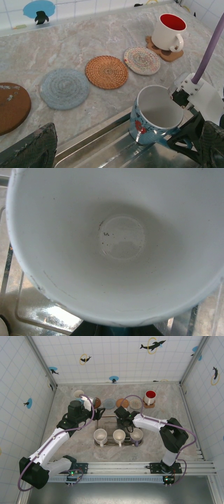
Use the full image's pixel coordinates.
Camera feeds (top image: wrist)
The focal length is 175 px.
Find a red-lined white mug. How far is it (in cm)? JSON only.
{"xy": [169, 33], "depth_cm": 48.3}
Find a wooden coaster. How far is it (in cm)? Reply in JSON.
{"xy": [171, 55], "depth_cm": 52.8}
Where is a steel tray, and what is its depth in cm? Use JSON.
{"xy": [95, 150], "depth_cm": 31.8}
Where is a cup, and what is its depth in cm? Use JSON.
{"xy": [156, 115], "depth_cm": 35.4}
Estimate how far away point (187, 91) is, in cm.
21.3
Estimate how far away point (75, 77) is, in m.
0.405
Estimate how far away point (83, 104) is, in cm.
37.4
